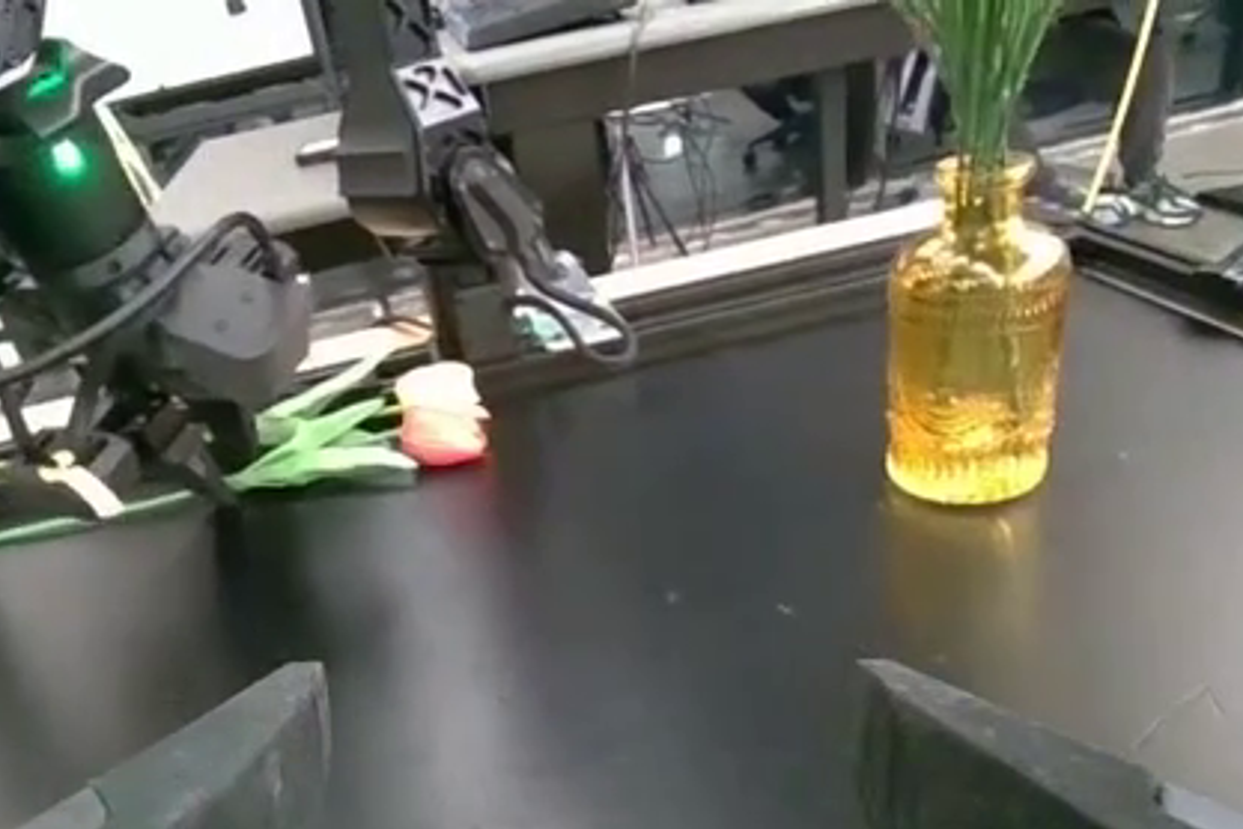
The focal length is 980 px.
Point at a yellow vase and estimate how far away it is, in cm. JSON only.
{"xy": [979, 284], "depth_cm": 35.5}
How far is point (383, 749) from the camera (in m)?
0.34
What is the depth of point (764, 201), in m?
3.37
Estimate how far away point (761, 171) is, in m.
3.33
